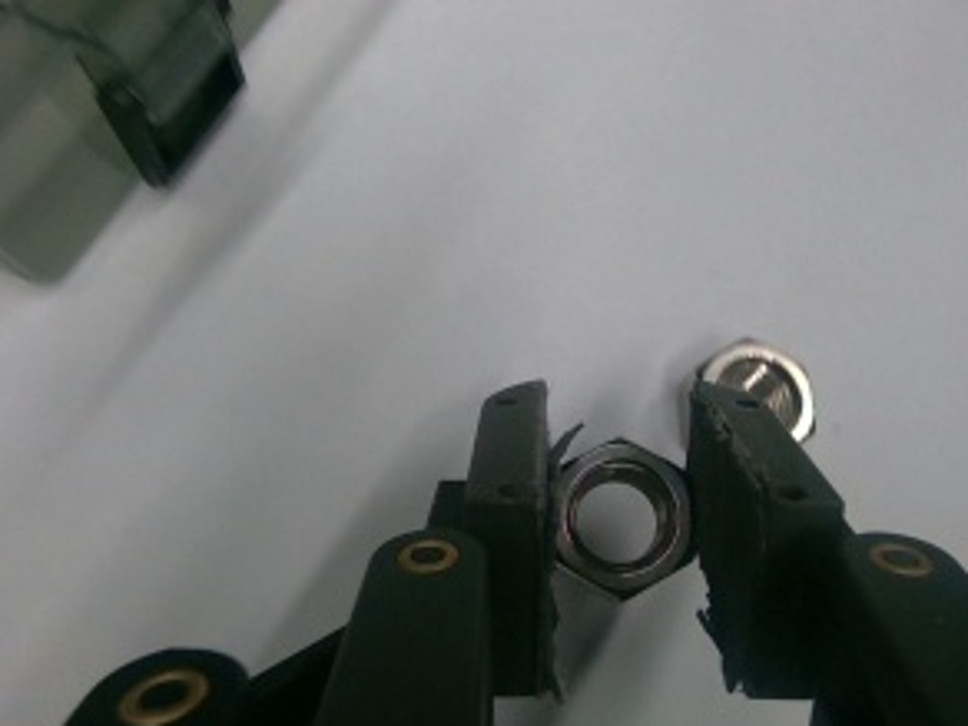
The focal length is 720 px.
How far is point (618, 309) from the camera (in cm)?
14.0
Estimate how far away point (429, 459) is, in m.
0.126
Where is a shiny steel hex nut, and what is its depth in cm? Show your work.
Pixel: (618, 462)
Edge pixels: (619, 441), (627, 597)
Span in the image = √((627 − 619)² + (597 − 441)²) = 156 px
Physical span ≈ 2.1 cm
Distance from the camera = focal length × physical span ÷ span in the image = 720 × 2.1 ÷ 156 = 9.7 cm
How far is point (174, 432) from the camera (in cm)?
12.1
